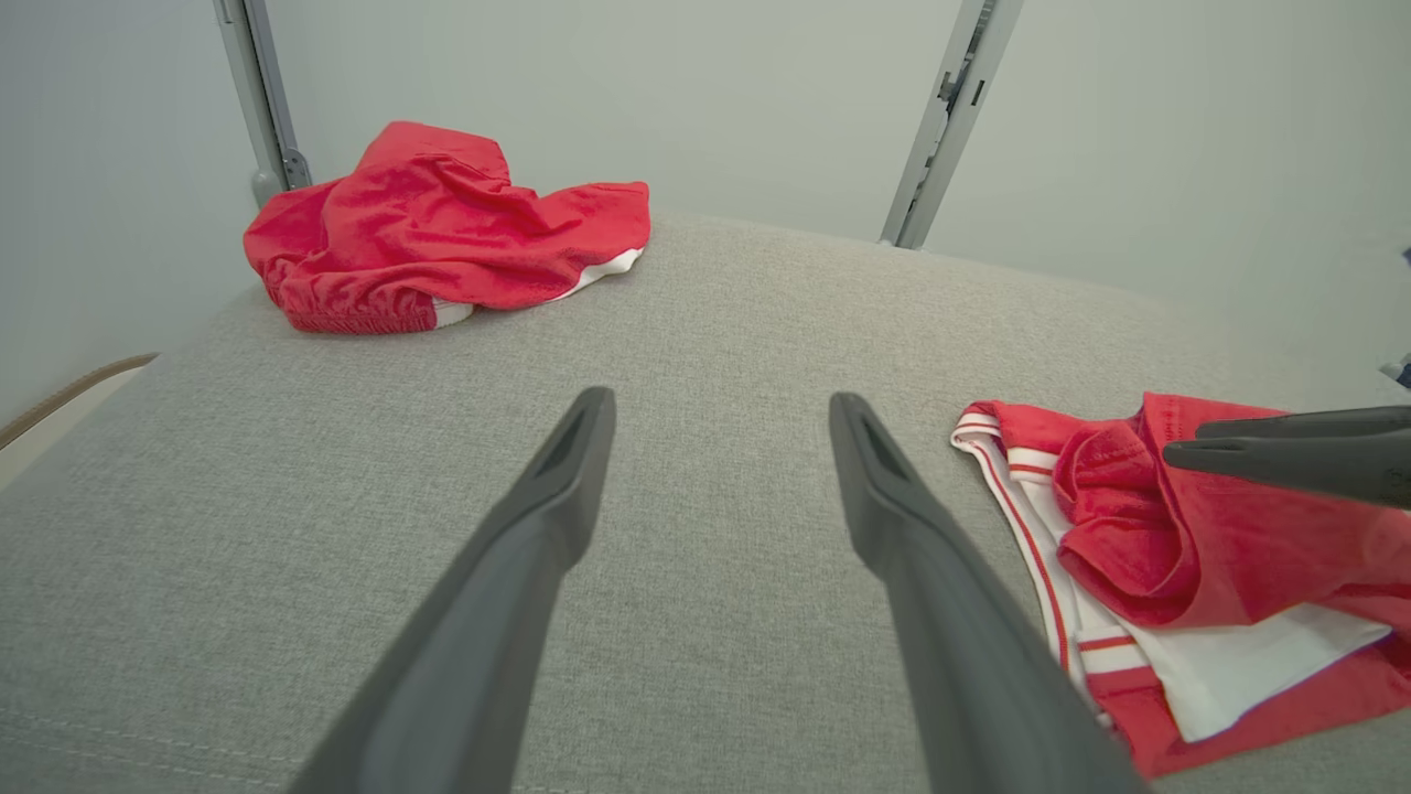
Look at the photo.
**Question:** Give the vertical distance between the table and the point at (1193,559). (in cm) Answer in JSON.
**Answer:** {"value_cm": 3.9}

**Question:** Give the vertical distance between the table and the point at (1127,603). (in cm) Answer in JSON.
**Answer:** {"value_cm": 1.6}

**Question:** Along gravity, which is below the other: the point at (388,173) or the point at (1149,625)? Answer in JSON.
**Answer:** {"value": "point at (1149,625)"}

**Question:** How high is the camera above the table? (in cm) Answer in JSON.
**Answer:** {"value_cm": 20.8}

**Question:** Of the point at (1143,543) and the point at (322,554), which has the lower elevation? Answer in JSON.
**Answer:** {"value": "point at (322,554)"}

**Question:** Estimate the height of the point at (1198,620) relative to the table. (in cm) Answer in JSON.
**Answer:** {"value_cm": 2.6}

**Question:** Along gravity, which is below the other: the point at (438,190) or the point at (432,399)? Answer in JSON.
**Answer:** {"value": "point at (432,399)"}

